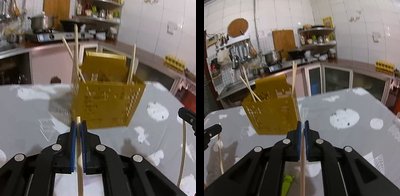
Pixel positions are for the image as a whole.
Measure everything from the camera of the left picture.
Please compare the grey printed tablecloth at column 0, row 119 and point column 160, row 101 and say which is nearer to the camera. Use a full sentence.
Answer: Of the two, the grey printed tablecloth at column 0, row 119 and point column 160, row 101, the one nearest the camera is the grey printed tablecloth at column 0, row 119.
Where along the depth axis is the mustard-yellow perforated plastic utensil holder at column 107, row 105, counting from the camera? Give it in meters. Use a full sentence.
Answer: The mustard-yellow perforated plastic utensil holder at column 107, row 105 has a depth from the camera of 0.255 m.
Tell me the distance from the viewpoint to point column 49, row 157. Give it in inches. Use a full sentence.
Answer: The range from the camera to point column 49, row 157 is 2.4 in.
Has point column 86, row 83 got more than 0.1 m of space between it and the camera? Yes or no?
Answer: yes
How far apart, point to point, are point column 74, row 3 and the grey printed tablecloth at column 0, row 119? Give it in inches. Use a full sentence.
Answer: Going straight from point column 74, row 3 to the grey printed tablecloth at column 0, row 119 covers 74.5 in.
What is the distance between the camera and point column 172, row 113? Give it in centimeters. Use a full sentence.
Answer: The z-distance from the camera to point column 172, row 113 is 41.9 cm.
